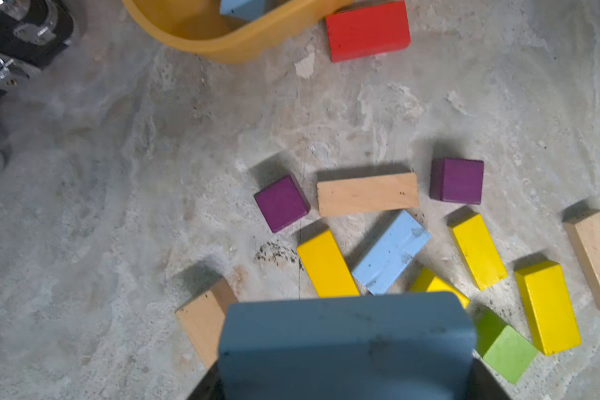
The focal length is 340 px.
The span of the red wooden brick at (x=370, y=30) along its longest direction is 59 mm.
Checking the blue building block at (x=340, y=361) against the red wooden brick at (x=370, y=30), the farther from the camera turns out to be the red wooden brick.
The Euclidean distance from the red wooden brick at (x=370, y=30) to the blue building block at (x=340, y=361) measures 223 mm.
